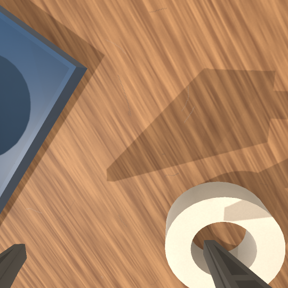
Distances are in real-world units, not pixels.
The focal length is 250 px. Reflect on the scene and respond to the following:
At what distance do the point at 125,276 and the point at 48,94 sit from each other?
120mm

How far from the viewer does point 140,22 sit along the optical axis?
123mm

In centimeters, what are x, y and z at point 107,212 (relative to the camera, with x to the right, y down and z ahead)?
(-2.2, 4.1, 15.1)

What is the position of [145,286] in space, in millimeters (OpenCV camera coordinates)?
(1, 91, 161)

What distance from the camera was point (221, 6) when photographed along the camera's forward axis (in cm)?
11.8

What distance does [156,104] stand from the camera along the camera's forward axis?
5.21 inches

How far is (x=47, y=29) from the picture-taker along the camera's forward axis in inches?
5.07

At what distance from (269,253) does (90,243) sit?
0.10 m

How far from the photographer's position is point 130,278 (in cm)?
16.1

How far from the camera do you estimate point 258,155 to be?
13.3 centimetres

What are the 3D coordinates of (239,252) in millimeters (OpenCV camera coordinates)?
(53, 60, 142)

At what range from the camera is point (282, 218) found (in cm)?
14.0

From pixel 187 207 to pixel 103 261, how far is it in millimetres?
73

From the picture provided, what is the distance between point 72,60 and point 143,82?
37 millimetres

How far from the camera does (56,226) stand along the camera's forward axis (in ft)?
0.52

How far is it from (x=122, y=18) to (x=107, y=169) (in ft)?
0.26

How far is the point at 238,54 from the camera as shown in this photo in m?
0.12
